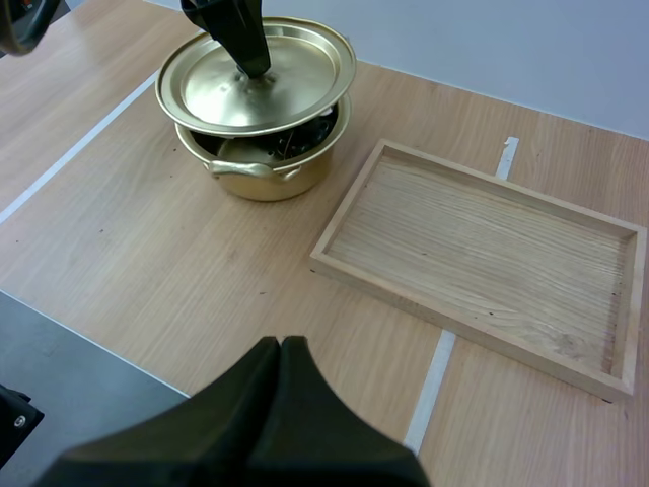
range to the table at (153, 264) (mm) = 368
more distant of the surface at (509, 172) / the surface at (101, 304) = surface at (509, 172)
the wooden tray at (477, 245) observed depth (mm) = 365
